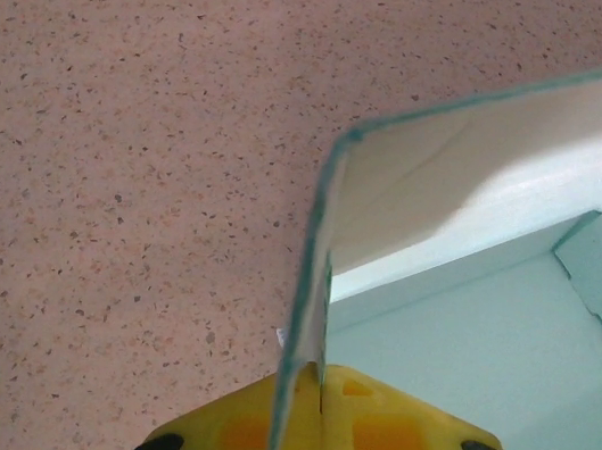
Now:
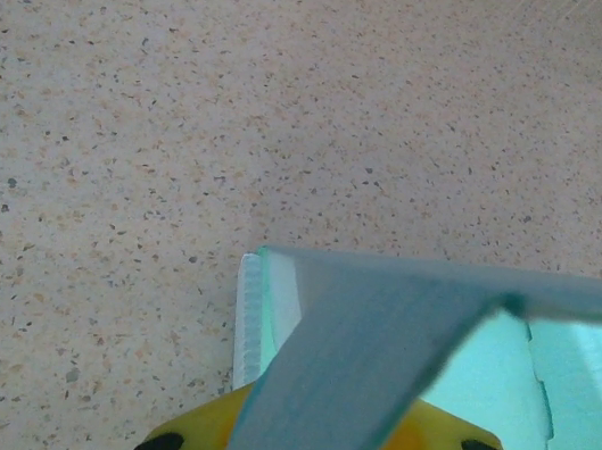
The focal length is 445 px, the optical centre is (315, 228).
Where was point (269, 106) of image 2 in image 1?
[305, 63]
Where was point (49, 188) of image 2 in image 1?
[146, 194]
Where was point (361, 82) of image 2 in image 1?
[388, 8]
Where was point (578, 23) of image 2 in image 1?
out of view
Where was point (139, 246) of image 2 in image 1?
[230, 223]
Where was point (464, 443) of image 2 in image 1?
on the gripper
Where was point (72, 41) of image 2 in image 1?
[122, 59]
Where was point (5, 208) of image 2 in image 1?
[120, 220]
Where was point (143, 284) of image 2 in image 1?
[242, 255]
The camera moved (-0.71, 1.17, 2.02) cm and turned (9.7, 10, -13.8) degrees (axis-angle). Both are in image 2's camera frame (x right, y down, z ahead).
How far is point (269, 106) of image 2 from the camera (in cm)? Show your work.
Match in image 1: (305, 63)
Lens distortion: small
With the camera's turn undone = (305, 63) rotated by (-9.7, -10, 13.8) degrees = (259, 136)
Shift in y = 136 - 106 = 30 px
Pixels from centre = 136 - 228 = -92 px
Depth = (focal length * move down - pixels from centre * move ahead) / shift = (445 * 1.17 - (-92) * 2.02) / 30 = (520.65 - (-185.84)) / 30 = 706.49 / 30 = 23.5 cm
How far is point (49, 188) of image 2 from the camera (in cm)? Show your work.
Match in image 1: (146, 194)
Lens distortion: small
With the camera's turn undone = (146, 194) rotated by (-9.7, -10, 13.8) degrees = (57, 217)
Shift in y = 217 - 188 = 29 px
Pixels from centre = 217 - 228 = -11 px
Depth = (focal length * move down - pixels from centre * move ahead) / shift = (445 * 1.17 - (-11) * 2.02) / 29 = (520.65 - (-22.22)) / 29 = 542.87 / 29 = 18.7 cm
